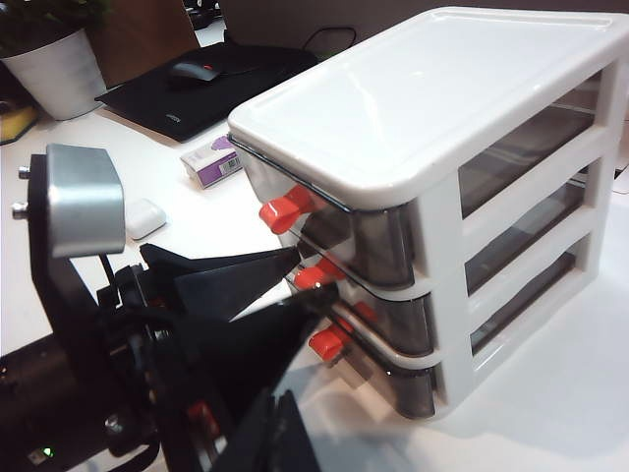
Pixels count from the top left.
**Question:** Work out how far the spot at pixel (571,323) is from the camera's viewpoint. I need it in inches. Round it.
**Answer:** The depth is 11in.

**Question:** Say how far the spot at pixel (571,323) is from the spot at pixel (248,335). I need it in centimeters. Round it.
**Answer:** Around 20cm.

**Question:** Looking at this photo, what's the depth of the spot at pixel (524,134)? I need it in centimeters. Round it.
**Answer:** 21cm, roughly.

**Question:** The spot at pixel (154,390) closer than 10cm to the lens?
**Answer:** no

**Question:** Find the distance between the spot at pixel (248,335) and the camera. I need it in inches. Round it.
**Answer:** Approximately 8in.

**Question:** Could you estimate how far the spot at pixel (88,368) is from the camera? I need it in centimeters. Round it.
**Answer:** Its depth is about 17cm.

